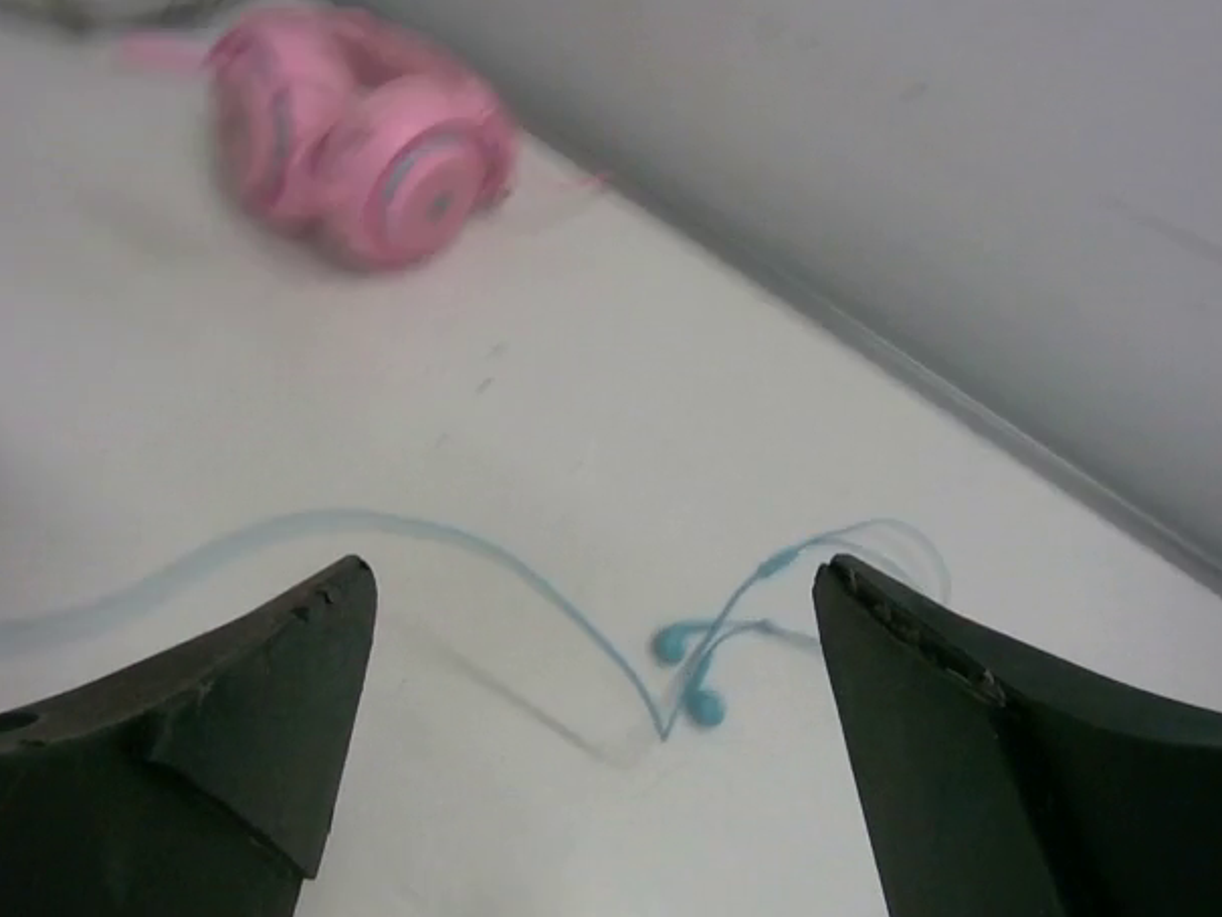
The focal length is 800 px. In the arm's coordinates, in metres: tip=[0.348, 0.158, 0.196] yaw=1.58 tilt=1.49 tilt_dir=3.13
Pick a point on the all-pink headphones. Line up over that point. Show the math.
All-pink headphones: pixel (368, 144)
Where the gripper would land: (457, 824)
Error right in the picture ~ -0.084 m
Error up in the picture ~ 0.290 m
Picture right, in the arm's axes = (cos(yaw), sin(yaw)) = (cos(1.58), sin(1.58)) = (-0.009, 1.000)
Picture up, in the arm's axes = (-sin(yaw), cos(yaw)) = (-1.000, -0.009)
Move = error right * picture right + error up * picture up = -0.084 * (-0.009, 1.000) + 0.290 * (-1.000, -0.009) = (-0.289, -0.087) m
Goal = tip + move = (0.348, 0.158) + (-0.289, -0.087) = (0.059, 0.071) m
Distance to move = sqrt((-0.289)**2 + (-0.087)**2) = 0.302 m
Lined up to begin with (within 0.02 m)? 0.302 >= 0.02, so no
